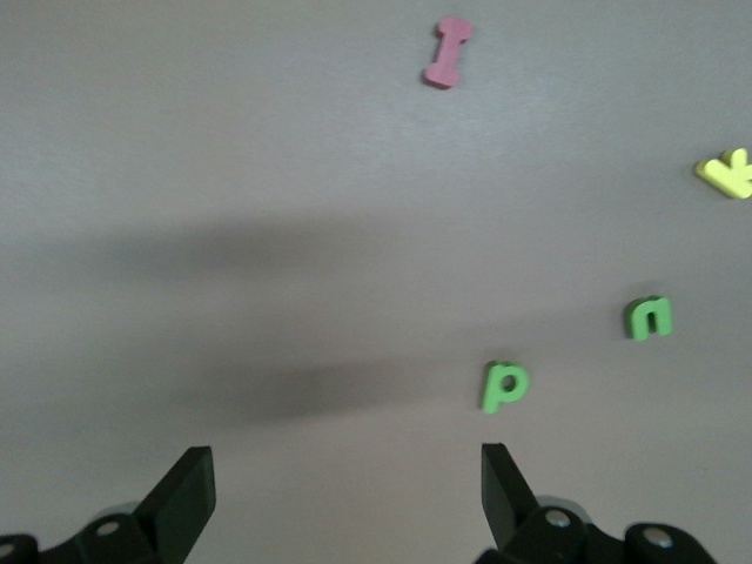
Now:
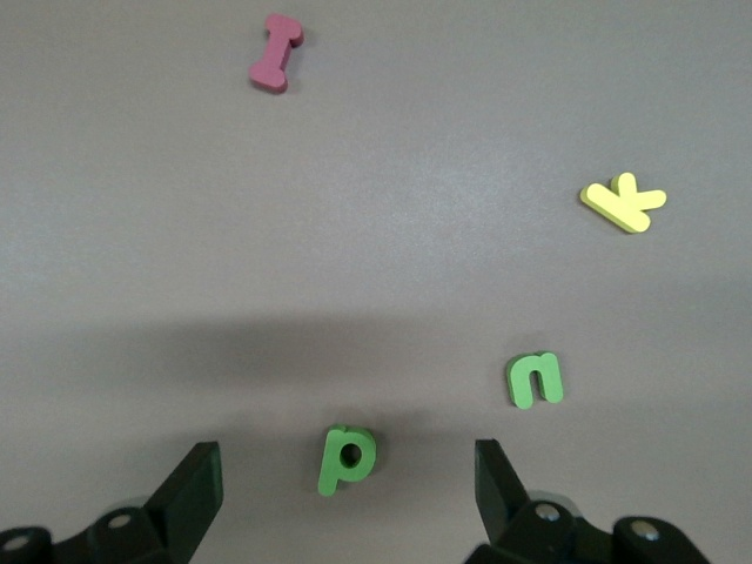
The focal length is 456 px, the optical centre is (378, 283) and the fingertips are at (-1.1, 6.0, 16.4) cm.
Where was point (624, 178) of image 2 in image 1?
[737, 153]
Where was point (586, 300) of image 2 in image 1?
[694, 254]
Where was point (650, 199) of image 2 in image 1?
out of view
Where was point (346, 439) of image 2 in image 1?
[506, 371]
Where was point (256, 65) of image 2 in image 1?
[430, 64]
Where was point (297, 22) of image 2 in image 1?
[468, 25]
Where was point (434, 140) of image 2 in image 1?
[575, 125]
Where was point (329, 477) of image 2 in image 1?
[490, 400]
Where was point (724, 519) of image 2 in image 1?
out of view
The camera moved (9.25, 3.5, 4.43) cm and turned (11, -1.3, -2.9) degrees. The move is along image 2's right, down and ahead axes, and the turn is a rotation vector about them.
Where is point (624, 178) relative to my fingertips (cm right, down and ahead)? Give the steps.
Match in image 1: (737, 153)
Lens distortion: small
Without the rotation = (737, 153) rotated by (-11, 1.3, 2.9) degrees = (746, 260)
Disparity in x = 746 − 624 = 122 px
Pixels from centre = 746 − 378 = 368 px
Depth = (focal length × move right − pixels from centre × move ahead) ÷ disparity = (456 × 9.25 − 368 × 4.43) ÷ 122 = (4218 − 1630.24) ÷ 122 = 2587.76 ÷ 122 = 21.2 cm
Right of the camera ≈ 11.6 cm
Down from the camera ≈ -5.0 cm
From the fingertips = (right, down, depth) − fingertips = (11.6, -5.0, 21.2) − (-1.1, 6.0, 16.4) = (12.7, -11.0, 4.8) cm
Between the fingers? no
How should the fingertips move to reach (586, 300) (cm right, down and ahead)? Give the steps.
Match in image 1: (694, 254)
Lens distortion: small
Without the rotation = (694, 254) rotated by (-11, 1.3, 2.9) degrees = (712, 359)
Disparity in x = 712 − 586 = 126 px
Pixels from centre = 712 − 378 = 334 px
Depth = (focal length × move right − pixels from centre × move ahead) ÷ disparity = (456 × 9.25 − 334 × 4.43) ÷ 126 = (4218 − 1479.62) ÷ 126 = 2738.38 ÷ 126 = 21.7 cm
Right of the camera = (x − centre x) × depth ÷ focal length = (586 − 378) × 21.7 ÷ 456 = 9.9 cm
Down from the camera = (y − centre y) × depth ÷ focal length = (300 − 283) × 21.7 ÷ 456 = 0.8 cm
From the fingertips = (right, down, depth) − fingertips = (9.9, 0.8, 21.7) − (-1.1, 6.0, 16.4) = (11.0, -5.2, 5.3) cm
Between the fingers? no
